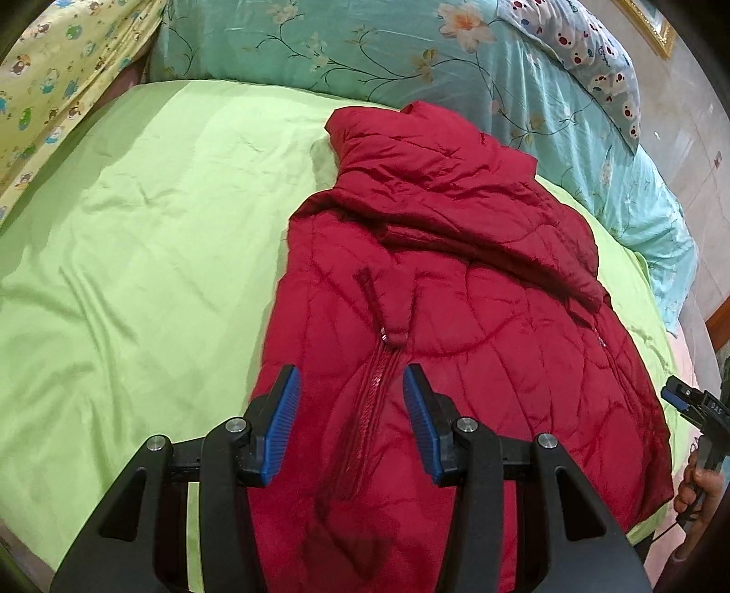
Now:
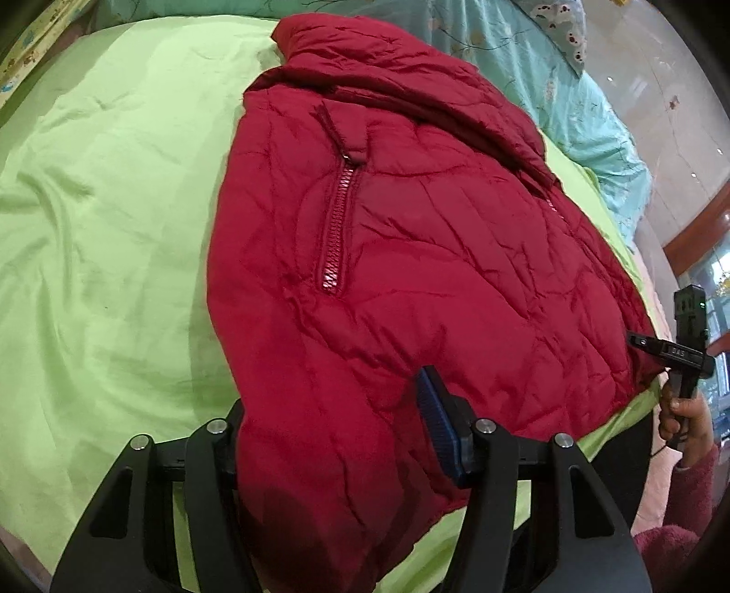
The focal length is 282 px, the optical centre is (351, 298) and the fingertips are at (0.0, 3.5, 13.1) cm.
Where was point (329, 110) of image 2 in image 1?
[374, 277]
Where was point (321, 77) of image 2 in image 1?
[371, 212]
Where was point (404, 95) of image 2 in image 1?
[458, 235]
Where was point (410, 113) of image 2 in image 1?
[463, 253]
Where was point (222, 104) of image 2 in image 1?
[268, 225]
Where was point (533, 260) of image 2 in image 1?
[558, 421]
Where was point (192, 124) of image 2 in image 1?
[234, 254]
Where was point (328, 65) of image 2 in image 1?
[380, 194]
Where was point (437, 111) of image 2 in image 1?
[491, 250]
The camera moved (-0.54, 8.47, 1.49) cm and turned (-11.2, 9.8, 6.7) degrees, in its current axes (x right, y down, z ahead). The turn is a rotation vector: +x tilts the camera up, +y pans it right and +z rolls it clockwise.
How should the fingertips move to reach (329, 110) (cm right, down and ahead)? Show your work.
Match in image 1: (374, 277)
Lens distortion: too large to triangulate
Depth by eye ~ 17.4 cm
Right of the camera ~ -1.7 cm
Down from the camera ~ -13.9 cm
Offset = (right, down, depth) - fingertips = (-1.7, -13.9, 17.4) - (0.0, 3.5, 13.1) = (-1.7, -17.4, 4.3) cm
Between the fingers? no
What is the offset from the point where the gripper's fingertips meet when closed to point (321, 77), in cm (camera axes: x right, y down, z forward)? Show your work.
Match in image 1: (371, 212)
Lens distortion: too large to triangulate
Depth by eye ~ 19.9 cm
Right of the camera ~ -2.8 cm
Down from the camera ~ -20.3 cm
Offset = (right, down, depth) - fingertips = (-2.8, -20.3, 19.9) - (0.0, 3.5, 13.1) = (-2.8, -23.8, 6.8) cm
Between the fingers? no
